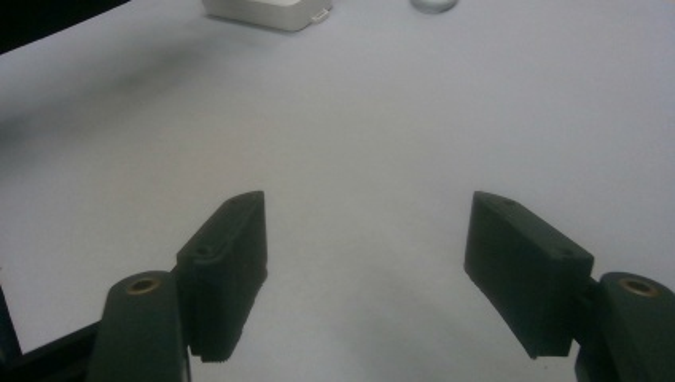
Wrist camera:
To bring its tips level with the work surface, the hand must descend 7.7 cm.
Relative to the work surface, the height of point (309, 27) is 0.0 cm.
